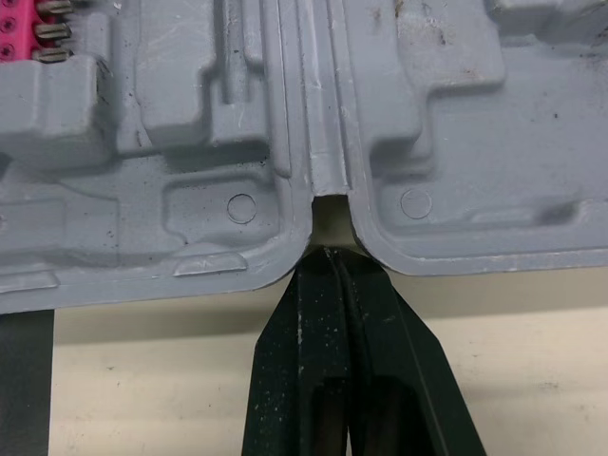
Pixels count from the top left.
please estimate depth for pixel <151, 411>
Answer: It's roughly 4.0 inches from the lens.
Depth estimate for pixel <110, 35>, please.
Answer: It's 4.0 inches away.
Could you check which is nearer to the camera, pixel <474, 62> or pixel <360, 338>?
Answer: It's pixel <360, 338>.
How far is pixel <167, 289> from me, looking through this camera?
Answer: I'd estimate 3.1 inches.
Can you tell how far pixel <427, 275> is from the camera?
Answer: Approximately 3.1 inches.
